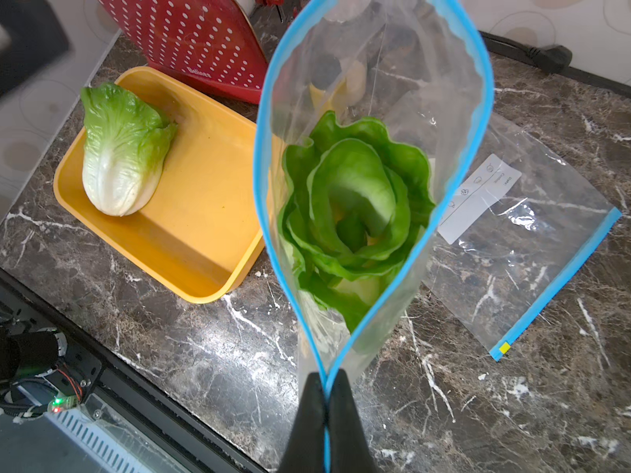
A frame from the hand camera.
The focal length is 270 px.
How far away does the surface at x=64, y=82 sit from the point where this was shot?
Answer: roughly 57.7 cm
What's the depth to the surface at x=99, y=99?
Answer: roughly 39.2 cm
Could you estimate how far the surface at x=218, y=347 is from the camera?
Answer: roughly 42.3 cm
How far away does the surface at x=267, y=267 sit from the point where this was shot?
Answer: roughly 43.0 cm
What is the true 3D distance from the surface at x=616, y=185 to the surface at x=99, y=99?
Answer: roughly 75.9 cm
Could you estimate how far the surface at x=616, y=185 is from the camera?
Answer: roughly 36.6 cm
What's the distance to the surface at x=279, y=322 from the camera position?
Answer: roughly 41.3 cm
